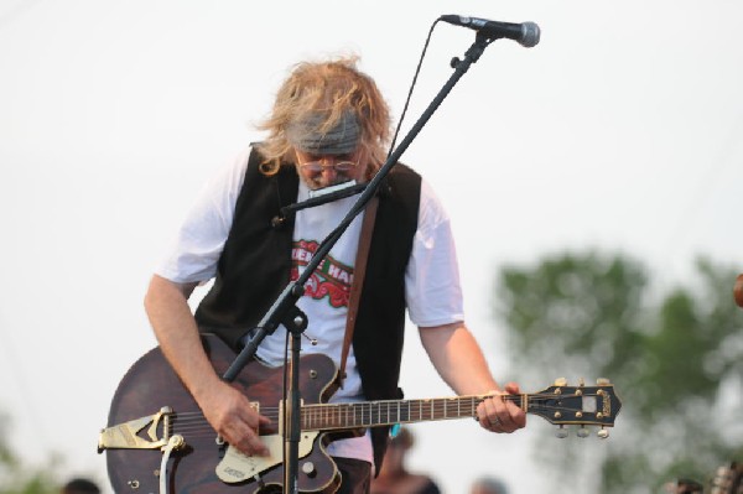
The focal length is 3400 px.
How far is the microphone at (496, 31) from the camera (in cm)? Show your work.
Edge pixels: (438, 20), (540, 29)
Physical size across the view ≈ 33.6 cm
Size in the image = √((540 - 438)² + (29 - 20)²) = 102 px
Distance from the camera = focal length · physical size / size in the image = 3400 · 33.6 / 102 = 1120.0 cm
